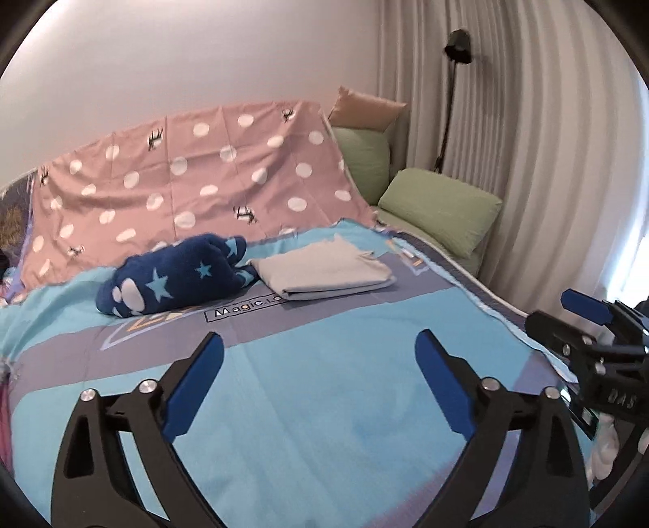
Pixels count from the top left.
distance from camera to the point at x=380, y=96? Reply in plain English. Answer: In camera coordinates, the point at x=380, y=96 has a depth of 1.258 m.
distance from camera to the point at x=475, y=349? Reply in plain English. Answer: In camera coordinates, the point at x=475, y=349 has a depth of 0.348 m.
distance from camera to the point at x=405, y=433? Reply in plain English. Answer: In camera coordinates, the point at x=405, y=433 has a depth of 0.202 m.
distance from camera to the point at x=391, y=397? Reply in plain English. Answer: In camera coordinates, the point at x=391, y=397 has a depth of 0.243 m.
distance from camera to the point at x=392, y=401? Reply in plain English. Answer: In camera coordinates, the point at x=392, y=401 has a depth of 0.238 m.
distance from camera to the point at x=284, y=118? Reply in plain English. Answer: In camera coordinates, the point at x=284, y=118 has a depth of 0.973 m.
